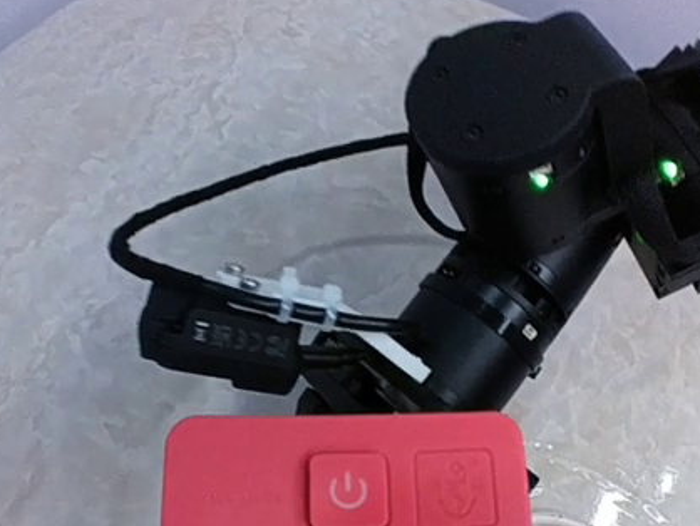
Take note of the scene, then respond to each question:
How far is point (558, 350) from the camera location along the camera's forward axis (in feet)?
1.116

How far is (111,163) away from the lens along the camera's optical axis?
1.298 ft

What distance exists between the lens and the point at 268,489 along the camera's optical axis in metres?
0.078

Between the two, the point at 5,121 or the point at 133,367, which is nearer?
the point at 133,367

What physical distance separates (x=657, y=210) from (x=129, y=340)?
0.274 metres

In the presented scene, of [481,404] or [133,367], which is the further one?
[133,367]

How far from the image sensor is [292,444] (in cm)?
8.1

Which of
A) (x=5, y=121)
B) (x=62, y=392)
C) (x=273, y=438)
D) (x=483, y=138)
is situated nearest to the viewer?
(x=273, y=438)

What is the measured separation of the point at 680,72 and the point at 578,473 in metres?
0.213

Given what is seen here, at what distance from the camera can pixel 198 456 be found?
7.9 centimetres

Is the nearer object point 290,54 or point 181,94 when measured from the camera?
point 181,94

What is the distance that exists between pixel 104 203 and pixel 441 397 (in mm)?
278

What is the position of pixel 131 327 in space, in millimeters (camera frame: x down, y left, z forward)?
(36, 126, 323)

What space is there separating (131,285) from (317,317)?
19.9cm

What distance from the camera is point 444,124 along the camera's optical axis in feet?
0.544

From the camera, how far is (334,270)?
14.11 inches

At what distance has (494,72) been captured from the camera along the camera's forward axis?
0.168 meters

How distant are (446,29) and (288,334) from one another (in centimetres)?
43.8

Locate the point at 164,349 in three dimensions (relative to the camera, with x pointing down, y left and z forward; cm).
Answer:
(2.6, 5.6, 17.3)

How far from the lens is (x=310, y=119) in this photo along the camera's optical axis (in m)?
0.436

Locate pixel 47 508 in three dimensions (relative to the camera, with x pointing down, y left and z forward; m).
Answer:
(0.123, 0.156, 0.258)

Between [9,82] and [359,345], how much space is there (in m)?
0.430

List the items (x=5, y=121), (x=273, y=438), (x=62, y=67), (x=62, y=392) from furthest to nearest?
(x=62, y=67) → (x=5, y=121) → (x=62, y=392) → (x=273, y=438)
